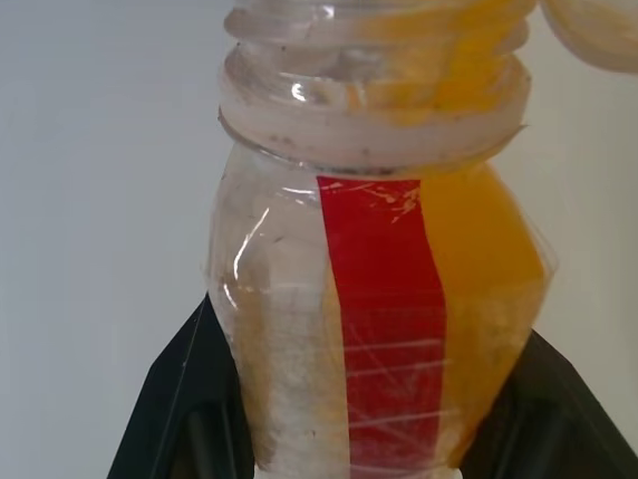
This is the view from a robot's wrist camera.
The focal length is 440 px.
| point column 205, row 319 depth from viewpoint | 6.7 centimetres |
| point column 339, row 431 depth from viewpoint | 6.5 centimetres |
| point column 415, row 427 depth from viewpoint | 6.5 centimetres |
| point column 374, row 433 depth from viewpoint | 6.5 centimetres |
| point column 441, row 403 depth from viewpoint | 6.4 centimetres |
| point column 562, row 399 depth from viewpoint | 6.3 centimetres |
